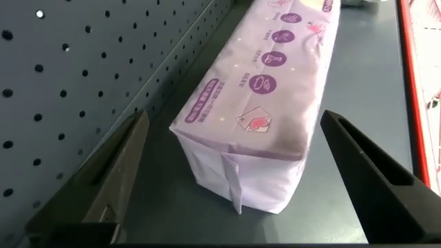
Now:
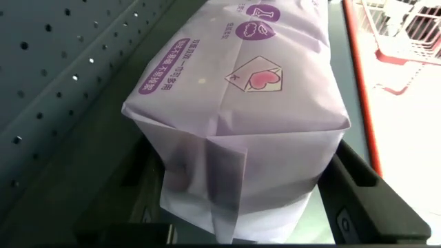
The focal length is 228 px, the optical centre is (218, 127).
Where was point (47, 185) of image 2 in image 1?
[141, 170]
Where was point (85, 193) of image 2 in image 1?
[167, 177]
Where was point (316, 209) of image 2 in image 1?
hidden
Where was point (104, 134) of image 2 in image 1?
hidden
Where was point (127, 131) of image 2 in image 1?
hidden
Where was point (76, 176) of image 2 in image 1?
[160, 164]
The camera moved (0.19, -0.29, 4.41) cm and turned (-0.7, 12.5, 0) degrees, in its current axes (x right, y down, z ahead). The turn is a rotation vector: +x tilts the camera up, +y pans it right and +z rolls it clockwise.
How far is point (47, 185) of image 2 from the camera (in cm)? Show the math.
Match in image 1: (141, 170)
Lens distortion: small
With the camera's turn undone = (141, 170) rotated by (0.7, -12.5, 0) degrees = (80, 172)
Shift in x = 80 - 47 = 33 px
Pixels from centre = 80 - 218 = -138 px
Depth = (focal length · move right - pixels from centre · move ahead) / shift = (228 · 0.19 - (-138) · 4.41) / 33 = (43.32 - (-608.58)) / 33 = 651.9 / 33 = 19.8 cm
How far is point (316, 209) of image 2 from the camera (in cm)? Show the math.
Match in image 1: hidden, so can't triangulate
Depth by eye ≈ 18.3 cm
